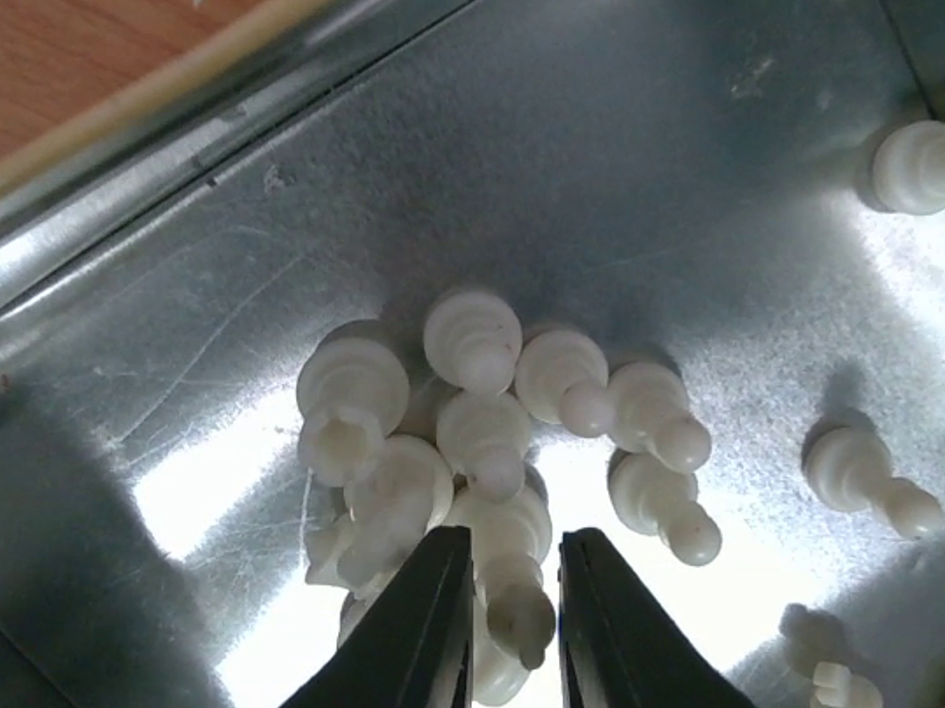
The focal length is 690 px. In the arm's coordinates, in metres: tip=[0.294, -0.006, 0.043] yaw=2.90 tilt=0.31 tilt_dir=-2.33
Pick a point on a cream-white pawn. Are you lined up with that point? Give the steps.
Cream-white pawn: at (651, 495)
Spot straight below the gripper: (517, 572)
Gap right in the picture ≈ 0.025 m
Gap up in the picture ≈ 0.001 m
Picture right, in the arm's axes = (cos(yaw), sin(yaw)) = (cos(2.90), sin(2.90)) = (-0.971, 0.239)
Picture up, in the arm's axes = (-sin(yaw), cos(yaw)) = (-0.239, -0.971)
Move = gap right · picture right + gap up · picture up = 0.025 · (-0.971, 0.239) + 0.001 · (-0.239, -0.971) = (-0.025, 0.005) m
New position = tip + move = (0.294, -0.006) + (-0.025, 0.005) = (0.269, -0.001) m
Length of the move = √((-0.025)² + 0.005²) = 0.025 m
Lined up (within 0.02 m)? 0.025 ≥ 0.02, so no
